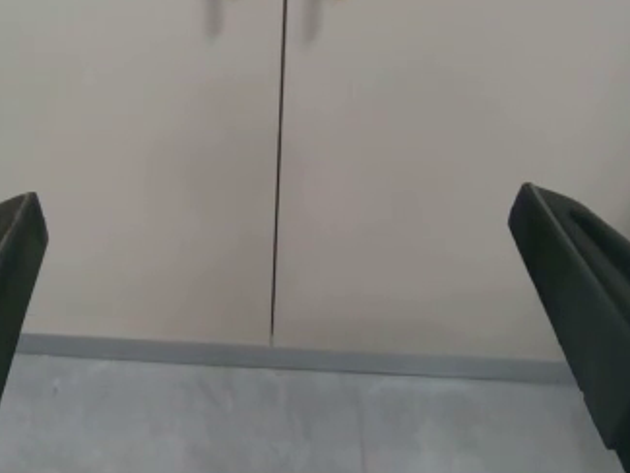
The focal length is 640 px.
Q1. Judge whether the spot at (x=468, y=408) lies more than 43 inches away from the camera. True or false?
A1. False

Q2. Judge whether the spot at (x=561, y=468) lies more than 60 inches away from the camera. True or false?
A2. False

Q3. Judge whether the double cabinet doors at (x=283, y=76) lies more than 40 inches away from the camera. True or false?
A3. False

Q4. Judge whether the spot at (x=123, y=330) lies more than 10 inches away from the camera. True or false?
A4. True

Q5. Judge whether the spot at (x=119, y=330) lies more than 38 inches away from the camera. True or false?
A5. False

